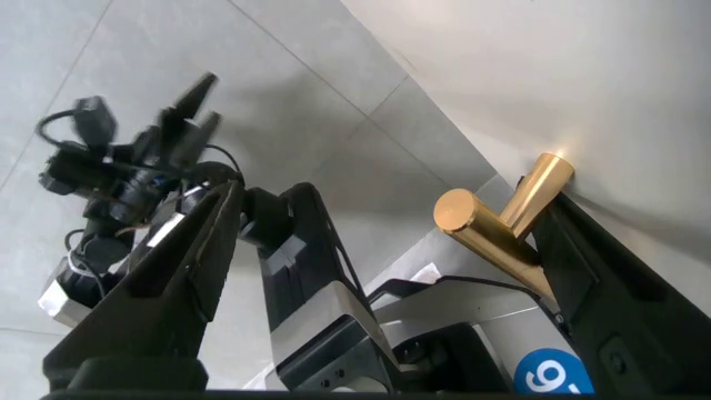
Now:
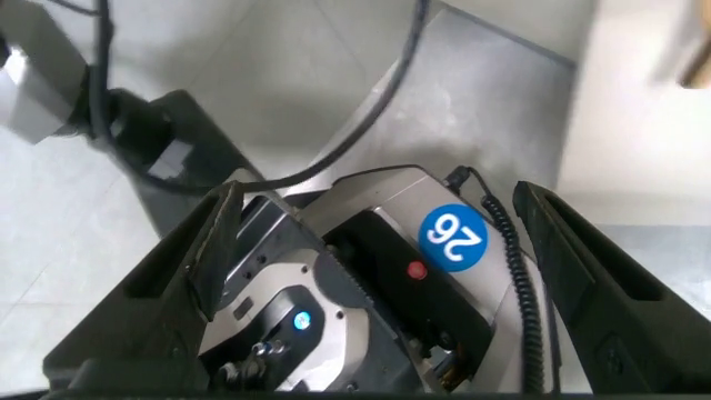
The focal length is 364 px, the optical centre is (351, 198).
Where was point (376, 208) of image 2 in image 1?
[474, 324]
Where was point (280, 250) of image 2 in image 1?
[356, 372]
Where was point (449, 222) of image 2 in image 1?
[554, 372]
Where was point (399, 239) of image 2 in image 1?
[493, 368]
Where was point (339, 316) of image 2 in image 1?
out of view
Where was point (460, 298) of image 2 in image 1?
out of view
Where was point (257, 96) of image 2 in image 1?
[382, 174]
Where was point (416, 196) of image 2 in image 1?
[520, 326]
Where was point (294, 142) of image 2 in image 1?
[415, 214]
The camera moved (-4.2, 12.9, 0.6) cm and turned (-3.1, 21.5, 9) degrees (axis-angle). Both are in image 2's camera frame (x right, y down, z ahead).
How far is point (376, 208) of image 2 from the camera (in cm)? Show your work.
Same point in image 1: (474, 324)
Lens distortion: small
Corrected for the turn = (474, 324) rotated by (3.1, -21.5, -9) degrees = (348, 287)
Disparity in y = 287 - 208 = 79 px
Pixels from centre = 287 - 198 = 89 px
Depth = (focal length × move down - pixels from centre × move ahead) / disparity = (364 × 12.9 - 89 × 0.6) / 79 = (4695.6 - 53.4) / 79 = 4642.2 / 79 = 58.8 cm
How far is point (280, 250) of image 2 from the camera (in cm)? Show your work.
Same point in image 1: (356, 372)
Lens distortion: small
Corrected for the turn = (356, 372) rotated by (3.1, -21.5, -9) degrees = (243, 365)
Disparity in y = 365 - 250 = 115 px
Pixels from centre = 365 - 198 = 167 px
Depth = (focal length × move down - pixels from centre × move ahead) / disparity = (364 × 12.9 - 167 × 0.6) / 115 = (4695.6 - 100.2) / 115 = 4595.4 / 115 = 40.0 cm
